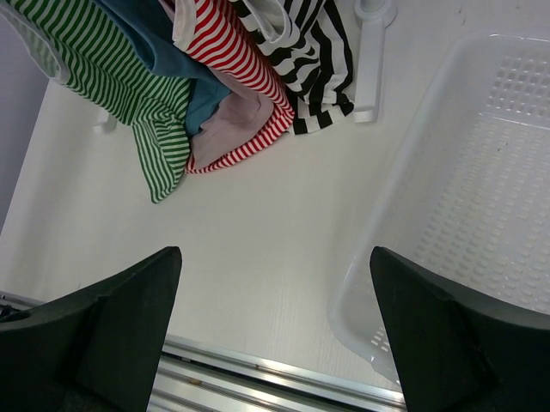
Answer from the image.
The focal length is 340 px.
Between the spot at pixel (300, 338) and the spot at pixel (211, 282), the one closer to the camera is the spot at pixel (300, 338).
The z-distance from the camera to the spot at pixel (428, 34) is 18.3 inches.
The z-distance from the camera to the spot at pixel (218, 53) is 14.0 inches.
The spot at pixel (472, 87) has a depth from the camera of 14.5 inches.
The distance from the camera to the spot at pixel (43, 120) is 30.4 inches.
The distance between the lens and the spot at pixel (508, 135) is 15.5 inches.
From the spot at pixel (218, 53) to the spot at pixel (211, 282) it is 12.4 inches.
